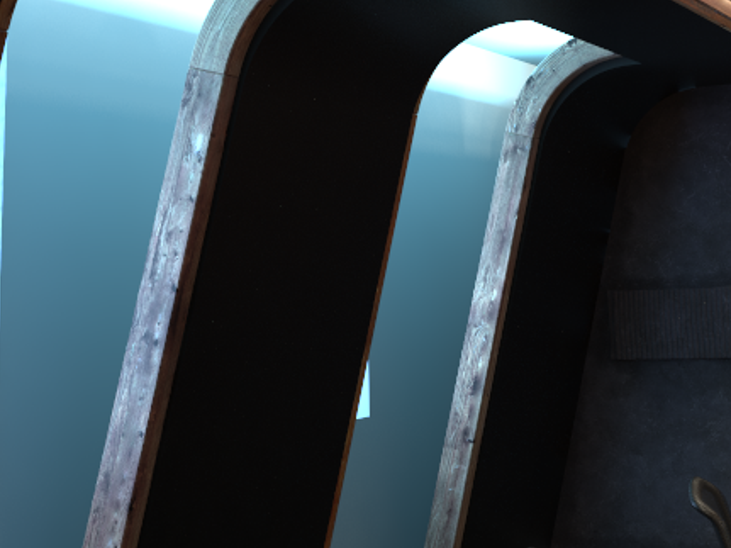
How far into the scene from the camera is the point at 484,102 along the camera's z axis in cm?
1121

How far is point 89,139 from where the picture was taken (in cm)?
705

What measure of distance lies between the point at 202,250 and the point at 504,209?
126 inches

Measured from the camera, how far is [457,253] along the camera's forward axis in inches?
420

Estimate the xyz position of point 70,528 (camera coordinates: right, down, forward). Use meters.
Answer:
(-1.29, 1.07, 6.95)

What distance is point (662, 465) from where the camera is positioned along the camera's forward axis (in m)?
10.2

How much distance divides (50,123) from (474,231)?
4708 millimetres

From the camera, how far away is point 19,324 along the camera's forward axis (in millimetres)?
6638

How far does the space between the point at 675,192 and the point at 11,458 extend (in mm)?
5166

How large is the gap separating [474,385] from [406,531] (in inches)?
50.4

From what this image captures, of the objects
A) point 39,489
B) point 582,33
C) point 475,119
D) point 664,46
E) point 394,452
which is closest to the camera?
point 39,489

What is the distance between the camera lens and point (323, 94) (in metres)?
6.55

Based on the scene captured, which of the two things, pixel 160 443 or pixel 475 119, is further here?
pixel 475 119

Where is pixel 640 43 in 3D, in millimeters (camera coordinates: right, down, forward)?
(1467, -1206, 7852)

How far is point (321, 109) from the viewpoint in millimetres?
6579

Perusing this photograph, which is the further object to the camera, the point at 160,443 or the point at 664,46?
the point at 664,46

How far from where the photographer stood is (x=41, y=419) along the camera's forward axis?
677 centimetres

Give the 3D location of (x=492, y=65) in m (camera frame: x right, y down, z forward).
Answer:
(0.98, -1.58, 11.38)

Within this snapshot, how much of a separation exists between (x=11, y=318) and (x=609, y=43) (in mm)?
3363

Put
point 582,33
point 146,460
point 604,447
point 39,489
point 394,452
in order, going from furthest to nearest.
point 604,447
point 394,452
point 582,33
point 39,489
point 146,460

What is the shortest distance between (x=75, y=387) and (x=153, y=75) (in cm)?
158

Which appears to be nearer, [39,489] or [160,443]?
[160,443]

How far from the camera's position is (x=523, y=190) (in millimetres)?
8876
